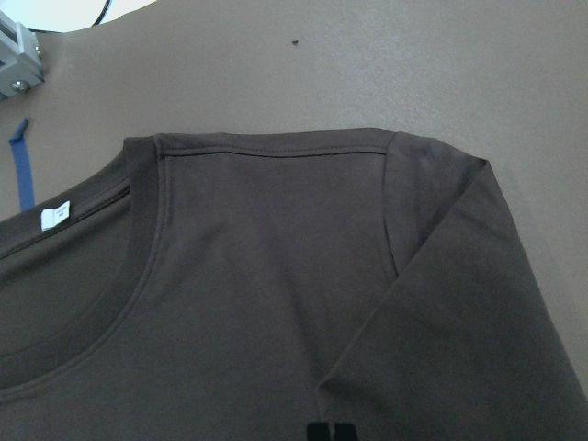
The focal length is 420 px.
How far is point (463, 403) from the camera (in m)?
0.178
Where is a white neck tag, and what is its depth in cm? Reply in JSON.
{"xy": [53, 216], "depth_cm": 24.6}
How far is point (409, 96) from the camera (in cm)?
22.6
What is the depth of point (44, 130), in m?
0.268
